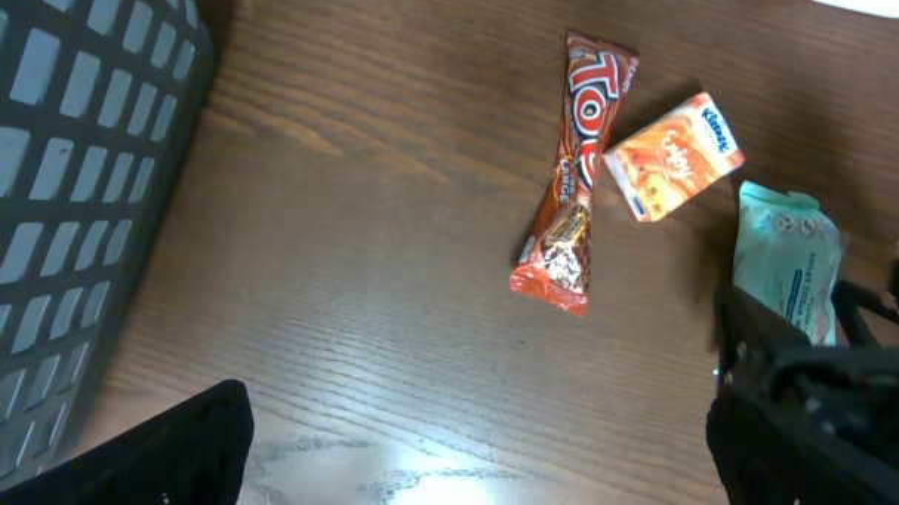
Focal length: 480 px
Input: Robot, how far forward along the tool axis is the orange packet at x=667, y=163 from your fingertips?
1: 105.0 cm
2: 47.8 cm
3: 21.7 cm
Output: 3
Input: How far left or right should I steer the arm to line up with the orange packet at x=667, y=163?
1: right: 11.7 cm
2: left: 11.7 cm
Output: 1
